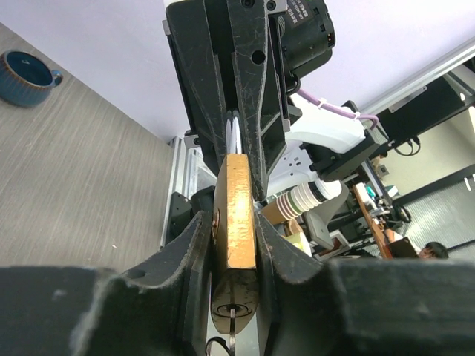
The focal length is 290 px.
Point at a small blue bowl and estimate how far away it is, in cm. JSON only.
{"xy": [27, 81], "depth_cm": 47.3}
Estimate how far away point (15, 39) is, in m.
0.577
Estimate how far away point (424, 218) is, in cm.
392.7
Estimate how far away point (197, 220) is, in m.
0.124
